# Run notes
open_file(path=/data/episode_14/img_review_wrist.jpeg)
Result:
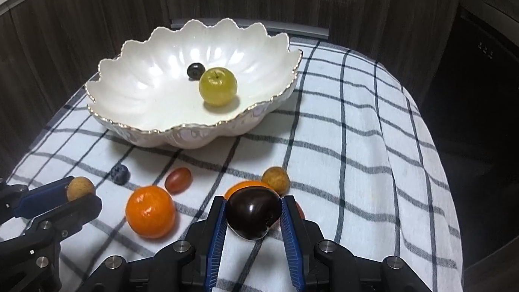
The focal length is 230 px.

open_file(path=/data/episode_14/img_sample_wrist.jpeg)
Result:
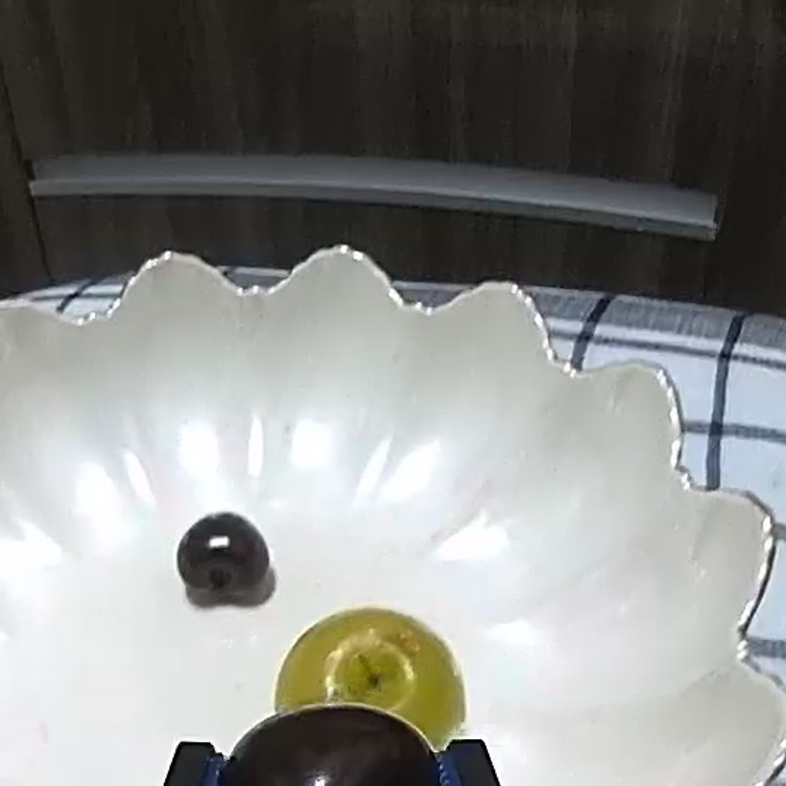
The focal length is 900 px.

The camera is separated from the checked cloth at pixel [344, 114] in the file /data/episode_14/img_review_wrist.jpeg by 286 millimeters.
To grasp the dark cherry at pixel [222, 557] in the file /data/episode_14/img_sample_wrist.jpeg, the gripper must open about 29 millimeters.
